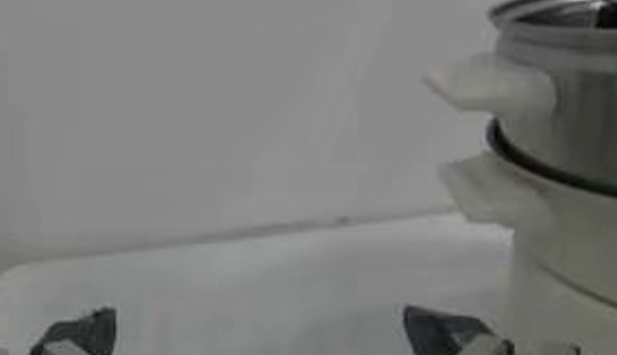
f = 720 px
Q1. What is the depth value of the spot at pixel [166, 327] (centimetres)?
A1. About 55.3 cm

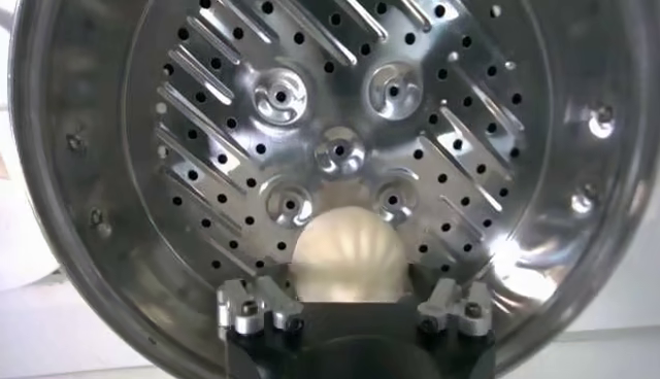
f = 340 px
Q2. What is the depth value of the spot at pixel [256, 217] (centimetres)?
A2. About 23.9 cm

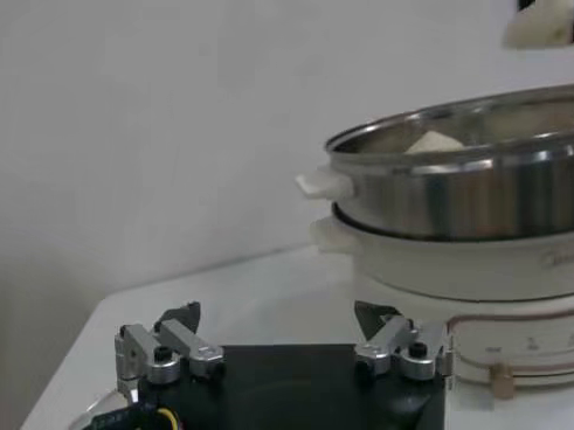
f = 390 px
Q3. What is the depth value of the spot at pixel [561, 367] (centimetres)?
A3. About 32.6 cm

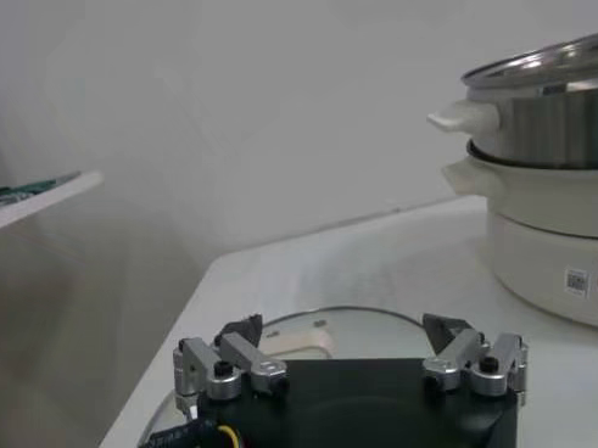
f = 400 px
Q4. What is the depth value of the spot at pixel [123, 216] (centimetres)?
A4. About 76.0 cm

